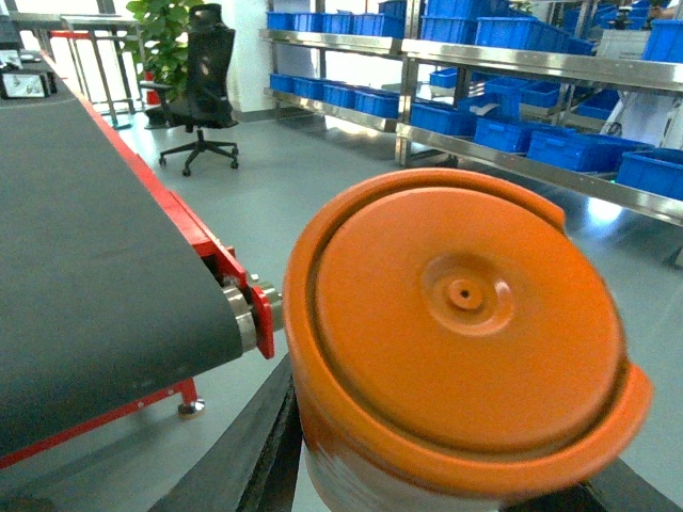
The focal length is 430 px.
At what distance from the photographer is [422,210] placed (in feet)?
0.22

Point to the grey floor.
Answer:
(267,181)

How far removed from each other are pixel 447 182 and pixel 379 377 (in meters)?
0.03

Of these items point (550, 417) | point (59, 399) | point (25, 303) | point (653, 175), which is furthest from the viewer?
point (653, 175)

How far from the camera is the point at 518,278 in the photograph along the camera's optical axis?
0.06 m

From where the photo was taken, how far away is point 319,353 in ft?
0.20

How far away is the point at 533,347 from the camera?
0.206 ft

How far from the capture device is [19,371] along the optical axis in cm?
39.0

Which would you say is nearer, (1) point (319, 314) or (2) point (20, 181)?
(1) point (319, 314)

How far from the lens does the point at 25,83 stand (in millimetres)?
1401

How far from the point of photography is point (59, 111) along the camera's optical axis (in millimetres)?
1268

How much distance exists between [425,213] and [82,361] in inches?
17.69

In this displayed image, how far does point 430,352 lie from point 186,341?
442 mm

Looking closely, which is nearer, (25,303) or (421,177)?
(421,177)

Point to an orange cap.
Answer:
(464, 320)

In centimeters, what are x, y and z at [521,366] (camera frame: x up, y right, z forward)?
(-1.5, 2.5, 6.2)

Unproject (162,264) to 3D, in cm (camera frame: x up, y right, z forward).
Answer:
(0.2, -23.9, 54.9)

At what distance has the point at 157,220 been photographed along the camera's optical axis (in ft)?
2.16

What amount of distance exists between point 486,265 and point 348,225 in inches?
0.85
